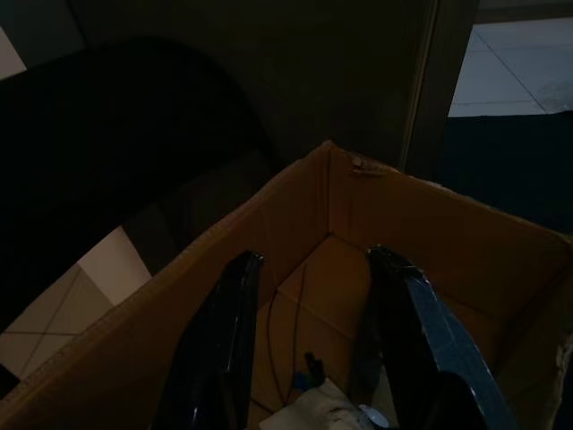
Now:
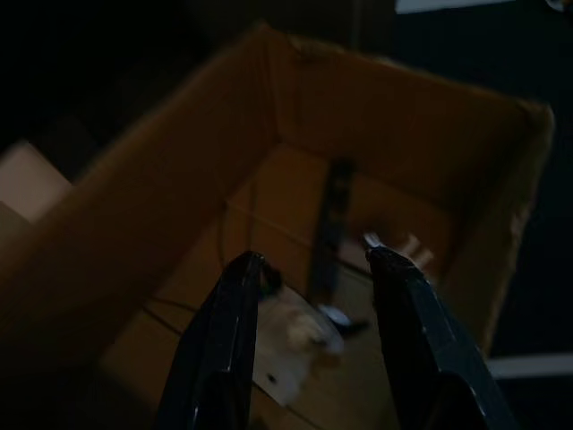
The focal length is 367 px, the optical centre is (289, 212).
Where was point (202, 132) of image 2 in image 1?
[269, 228]
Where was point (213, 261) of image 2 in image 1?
[261, 344]
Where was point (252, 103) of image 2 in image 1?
[311, 204]
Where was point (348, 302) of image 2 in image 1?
[387, 403]
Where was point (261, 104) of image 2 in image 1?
[319, 204]
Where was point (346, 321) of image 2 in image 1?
[386, 424]
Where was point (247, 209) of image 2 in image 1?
[296, 297]
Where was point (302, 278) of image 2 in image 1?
[343, 372]
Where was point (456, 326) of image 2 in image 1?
on the gripper
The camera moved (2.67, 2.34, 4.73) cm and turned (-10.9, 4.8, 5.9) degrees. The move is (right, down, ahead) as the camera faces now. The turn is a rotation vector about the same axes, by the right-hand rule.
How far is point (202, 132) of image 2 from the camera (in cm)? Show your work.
Match in image 1: (269, 228)
Lens distortion: small
With the camera's turn undone = (269, 228) rotated by (10.9, -4.8, -5.9) degrees = (236, 161)
Parallax in x = 236 - 202 = 34 px
Pixels from centre = 236 - 289 = -53 px
Depth = (focal length · move right - pixels from centre · move ahead) / parallax = (367 · 2.67 - (-53) · 4.73) / 34 = (979.89 - (-250.69)) / 34 = 1230.58 / 34 = 36.2 cm
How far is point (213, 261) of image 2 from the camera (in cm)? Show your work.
Match in image 1: (261, 344)
Lens distortion: small
With the camera's turn undone = (261, 344) rotated by (10.9, -4.8, -5.9) degrees = (242, 274)
Parallax in x = 242 - 213 = 29 px
Pixels from centre = 242 - 289 = -47 px
Depth = (focal length · move right - pixels from centre · move ahead) / parallax = (367 · 2.67 - (-47) · 4.73) / 29 = (979.89 - (-222.31)) / 29 = 1202.2 / 29 = 41.5 cm
